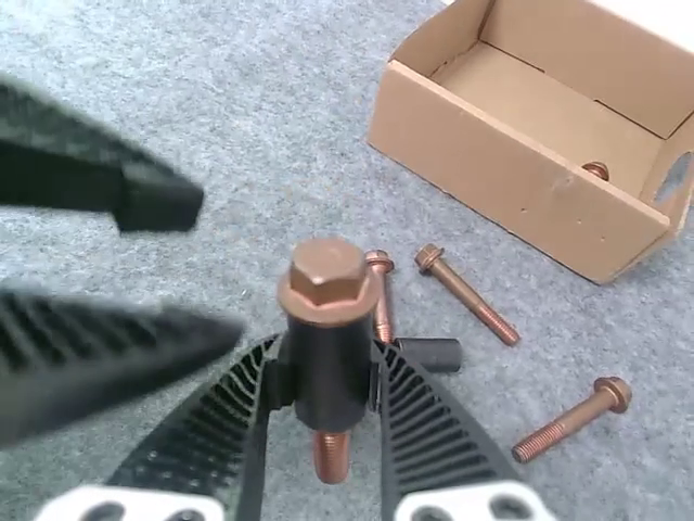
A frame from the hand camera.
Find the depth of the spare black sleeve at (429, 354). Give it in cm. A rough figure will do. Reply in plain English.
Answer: The z-distance from the camera to the spare black sleeve at (429, 354) is 26 centimeters.
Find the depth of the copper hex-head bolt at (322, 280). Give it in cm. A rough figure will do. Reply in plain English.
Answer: The z-distance from the camera to the copper hex-head bolt at (322, 280) is 9 centimeters.
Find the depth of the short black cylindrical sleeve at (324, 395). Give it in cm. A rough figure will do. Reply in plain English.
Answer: The z-distance from the camera to the short black cylindrical sleeve at (324, 395) is 11 centimeters.
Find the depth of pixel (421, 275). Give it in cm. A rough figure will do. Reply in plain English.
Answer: The z-distance from the camera to pixel (421, 275) is 30 centimeters.
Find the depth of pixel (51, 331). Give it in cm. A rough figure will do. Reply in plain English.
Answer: The z-distance from the camera to pixel (51, 331) is 7 centimeters.
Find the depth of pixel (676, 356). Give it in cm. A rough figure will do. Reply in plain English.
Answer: The z-distance from the camera to pixel (676, 356) is 30 centimeters.
